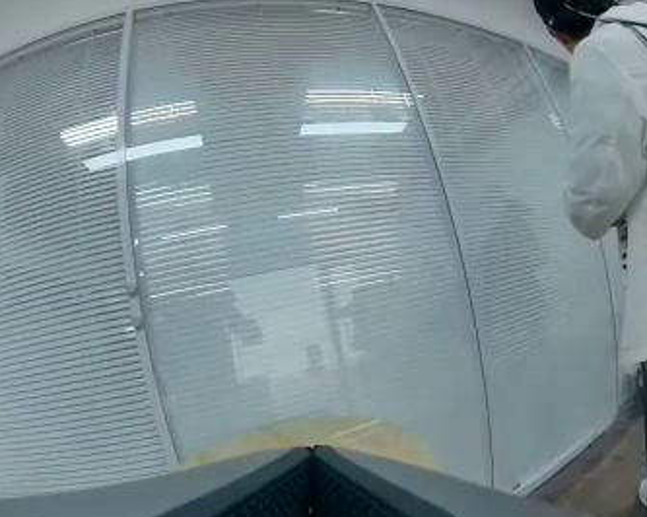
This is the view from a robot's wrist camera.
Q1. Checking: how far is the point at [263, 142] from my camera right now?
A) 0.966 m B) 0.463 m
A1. A)

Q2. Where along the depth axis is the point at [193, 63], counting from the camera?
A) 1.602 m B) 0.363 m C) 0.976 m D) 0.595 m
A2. C)

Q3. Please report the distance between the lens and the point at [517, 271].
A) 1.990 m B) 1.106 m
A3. B)

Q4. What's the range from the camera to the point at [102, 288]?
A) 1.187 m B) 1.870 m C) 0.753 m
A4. C)

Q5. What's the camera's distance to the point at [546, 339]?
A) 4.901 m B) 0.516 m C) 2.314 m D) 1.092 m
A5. D)

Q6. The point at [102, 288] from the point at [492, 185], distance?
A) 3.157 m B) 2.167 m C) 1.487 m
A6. C)

